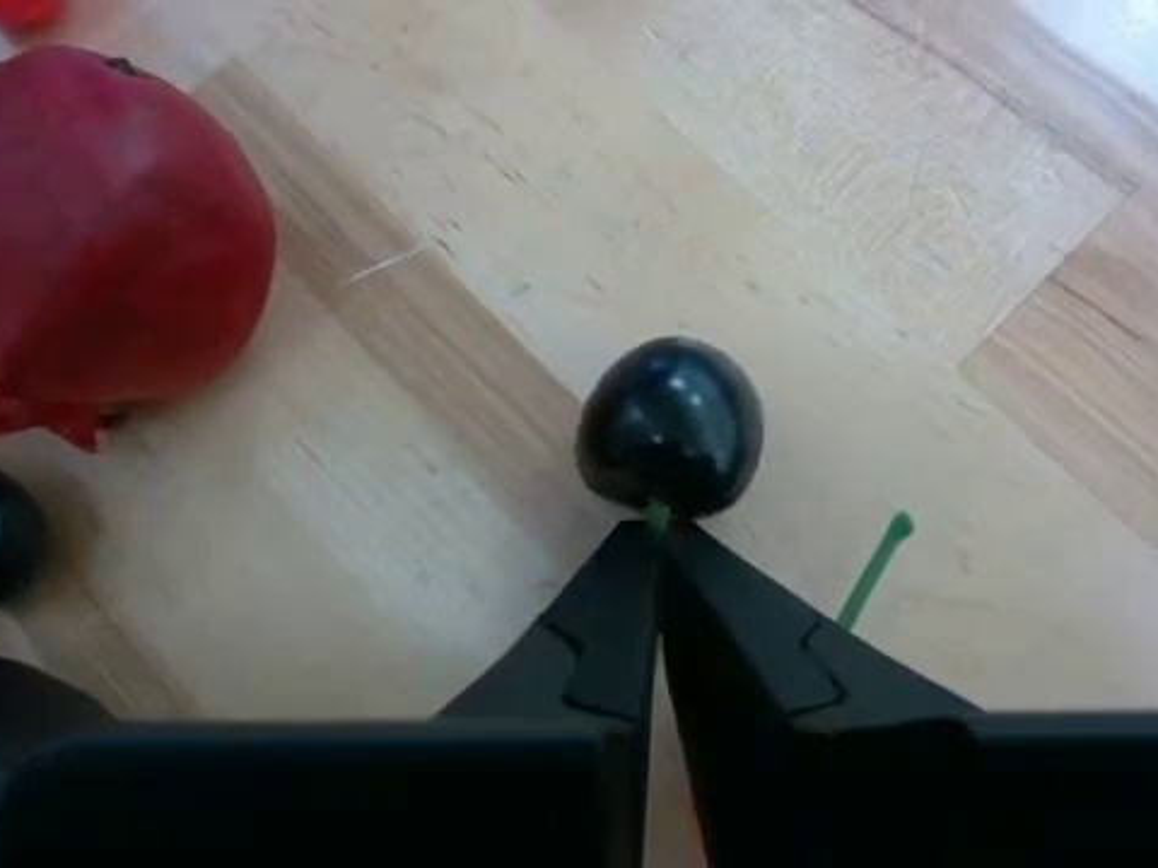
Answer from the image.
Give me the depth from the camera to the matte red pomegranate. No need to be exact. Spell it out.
nine centimetres
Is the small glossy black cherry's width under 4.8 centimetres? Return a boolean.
true
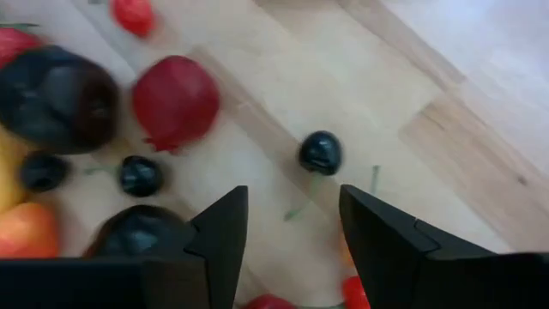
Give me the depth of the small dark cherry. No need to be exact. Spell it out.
fifteen centimetres
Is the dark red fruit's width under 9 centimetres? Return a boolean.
true
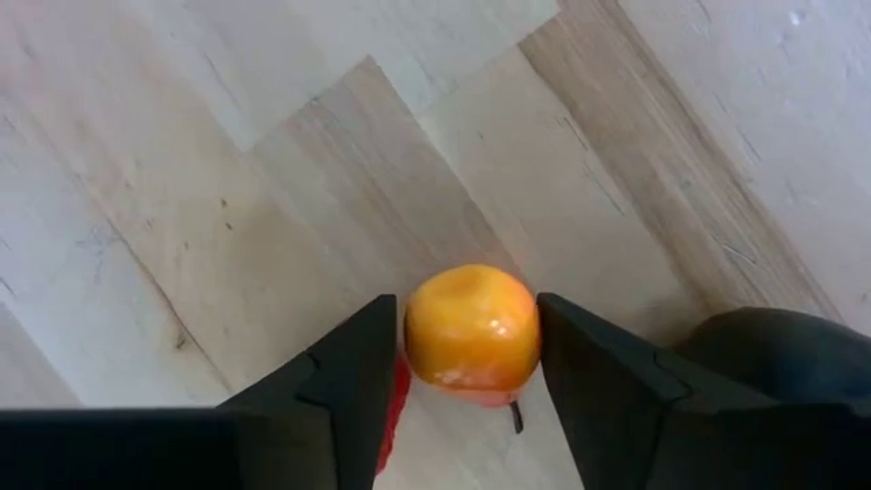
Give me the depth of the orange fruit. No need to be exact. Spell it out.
nine centimetres
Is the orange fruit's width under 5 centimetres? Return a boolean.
true
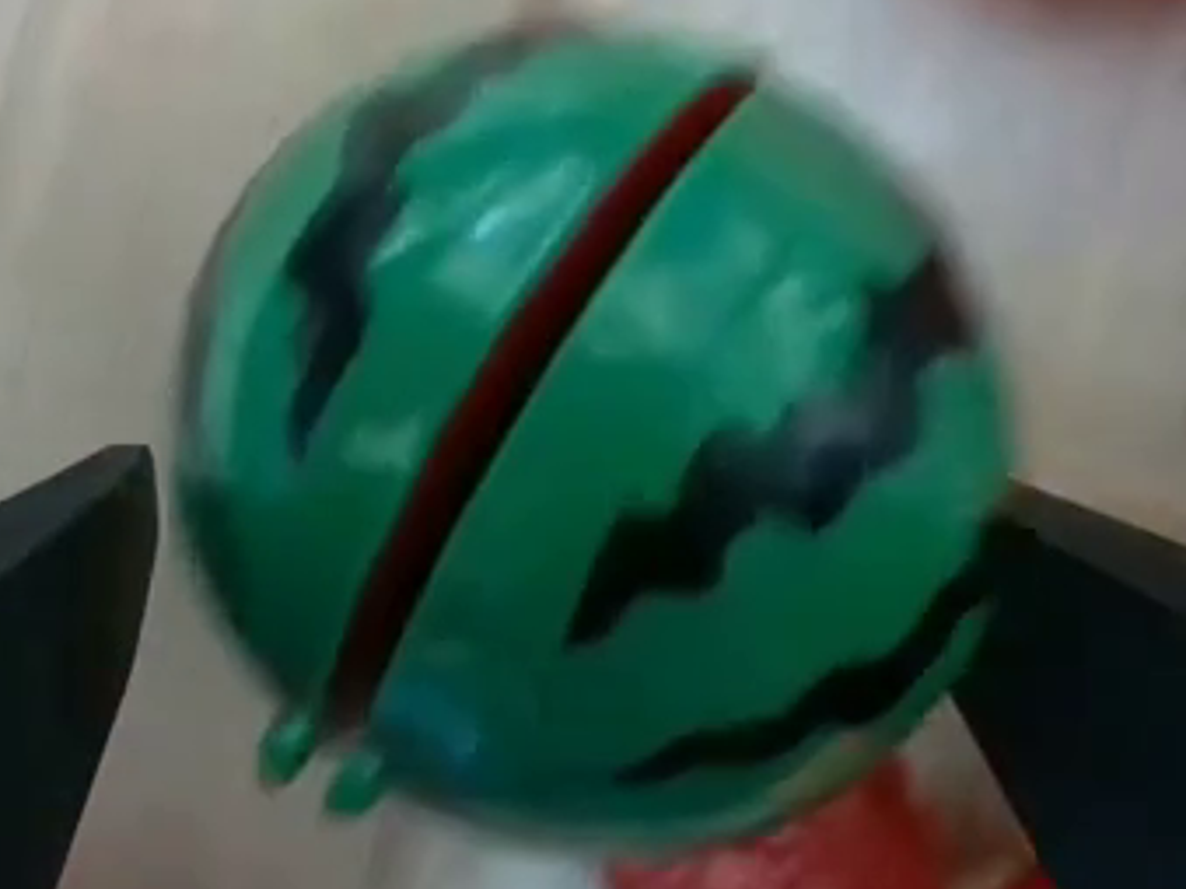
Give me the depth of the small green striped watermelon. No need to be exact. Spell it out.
seven centimetres
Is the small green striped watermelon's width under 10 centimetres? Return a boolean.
true
